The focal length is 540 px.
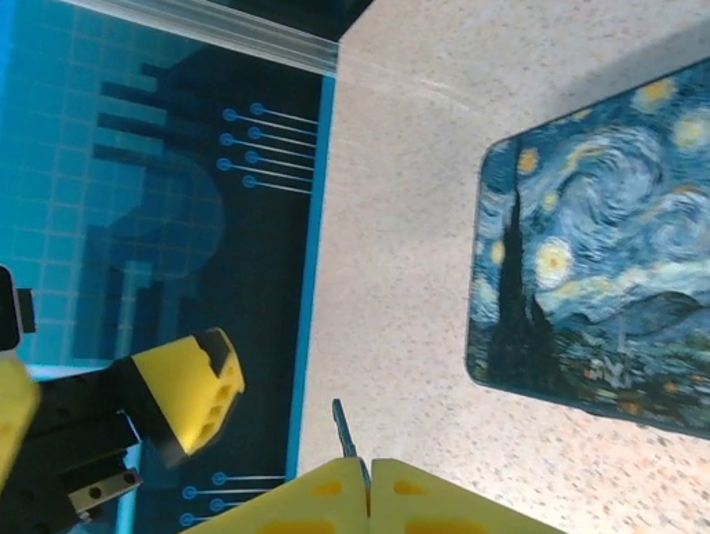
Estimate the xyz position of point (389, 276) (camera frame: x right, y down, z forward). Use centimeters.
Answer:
(3.5, 1.0, 54.5)

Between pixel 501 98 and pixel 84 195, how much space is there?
550mm

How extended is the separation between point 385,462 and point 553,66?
35.1cm

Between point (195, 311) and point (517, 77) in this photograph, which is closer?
point (517, 77)

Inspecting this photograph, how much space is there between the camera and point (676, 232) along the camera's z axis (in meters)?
0.186

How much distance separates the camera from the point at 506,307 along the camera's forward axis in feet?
0.867

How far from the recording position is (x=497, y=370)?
0.867 ft

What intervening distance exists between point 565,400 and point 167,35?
74.6 cm

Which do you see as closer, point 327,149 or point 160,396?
point 160,396

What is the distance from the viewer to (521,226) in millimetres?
261

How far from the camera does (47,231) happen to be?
688 mm

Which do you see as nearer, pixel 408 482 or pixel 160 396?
pixel 408 482

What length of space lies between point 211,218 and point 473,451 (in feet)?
1.719

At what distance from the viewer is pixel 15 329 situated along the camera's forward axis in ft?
0.831

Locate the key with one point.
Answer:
[345,432]

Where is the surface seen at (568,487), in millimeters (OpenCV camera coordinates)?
(124, 128, 304)

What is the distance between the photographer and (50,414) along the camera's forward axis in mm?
242

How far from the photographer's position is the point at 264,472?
77.6 centimetres
